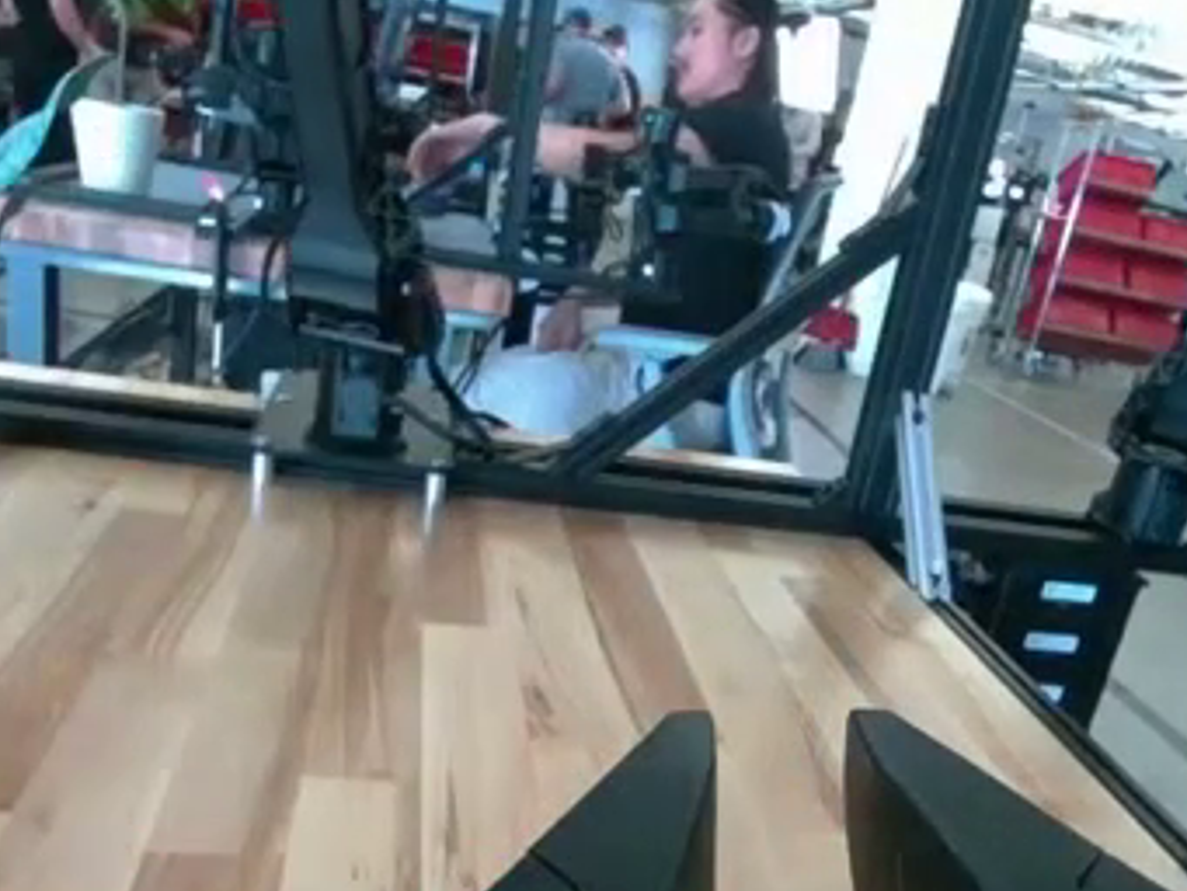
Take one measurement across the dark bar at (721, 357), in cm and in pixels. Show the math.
Physical size ~ 29.0 cm
Edge pixels: (563, 473), (920, 212)
Size in pixels = sqrt((920 - 563)**2 + (473 - 212)**2) = 442 px
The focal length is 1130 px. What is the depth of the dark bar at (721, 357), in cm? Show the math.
Distance = focal length * physical size / size in pixels = 1130 * 29.0 / 442 = 74.1 cm
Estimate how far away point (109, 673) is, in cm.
45.9
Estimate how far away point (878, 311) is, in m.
0.812
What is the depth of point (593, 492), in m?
0.773
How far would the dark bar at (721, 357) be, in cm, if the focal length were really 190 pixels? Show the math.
Distance = focal length * physical size / size in pixels = 190 * 29.0 / 442 = 12.5 cm
